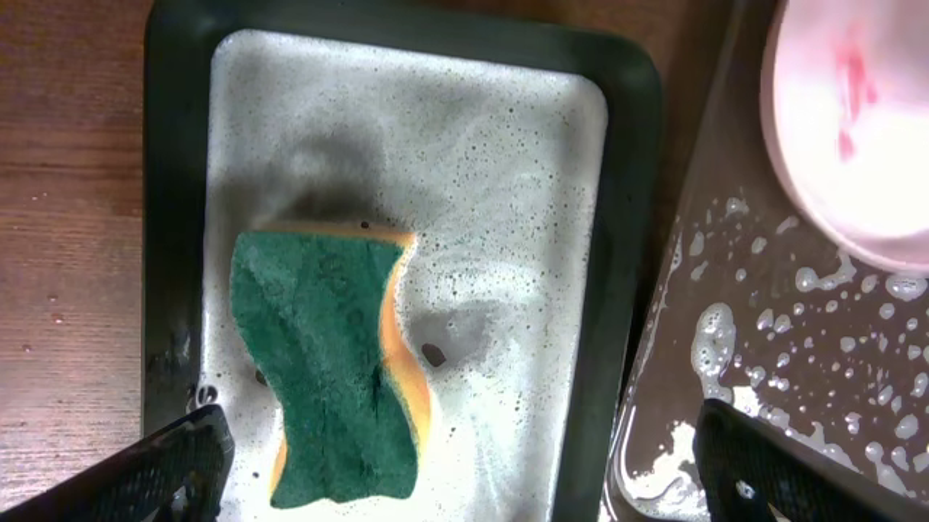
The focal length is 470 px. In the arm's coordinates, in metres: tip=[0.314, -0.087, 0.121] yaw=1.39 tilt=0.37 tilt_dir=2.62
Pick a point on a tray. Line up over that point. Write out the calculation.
Tray: at (537, 48)
Spot straight below the gripper: (429, 302)
Error right in the image ≈ 0.049 m
Error up in the image ≈ 0.116 m
Image right, in the arm's axes = (cos(yaw), sin(yaw)) = (cos(1.39), sin(1.39)) = (0.180, 0.984)
Image up, in the arm's axes = (-sin(yaw), cos(yaw)) = (-0.984, 0.180)
Move = error right · image right + error up · image up = 0.049 · (0.180, 0.984) + 0.116 · (-0.984, 0.180) = (-0.105, 0.069) m
Target = tip + move = (0.314, -0.087) + (-0.105, 0.069) = (0.209, -0.018) m
Distance to move = √((-0.105)² + 0.069²) = 0.126 m
Lined up before the move (within 0.02 m)? 0.126 ≥ 0.02, so no
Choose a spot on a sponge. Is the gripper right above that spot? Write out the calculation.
Sponge: at (311, 280)
Spot straight below the gripper: (429, 302)
Error right in the image ≈ -0.047 m
Error up in the image ≈ 0.016 m
Image right, in the arm's axes = (cos(yaw), sin(yaw)) = (cos(1.39), sin(1.39)) = (0.180, 0.984)
Image up, in the arm's axes = (-sin(yaw), cos(yaw)) = (-0.984, 0.180)
Move = error right · image right + error up · image up = -0.047 · (0.180, 0.984) + 0.016 · (-0.984, 0.180) = (-0.024, -0.043) m
Target = tip + move = (0.314, -0.087) + (-0.024, -0.043) = (0.290, -0.130) m
Distance to move = √((-0.024)² + (-0.043)²) = 0.049 m
Lined up (within 0.02 m)? 0.049 ≥ 0.02, so no
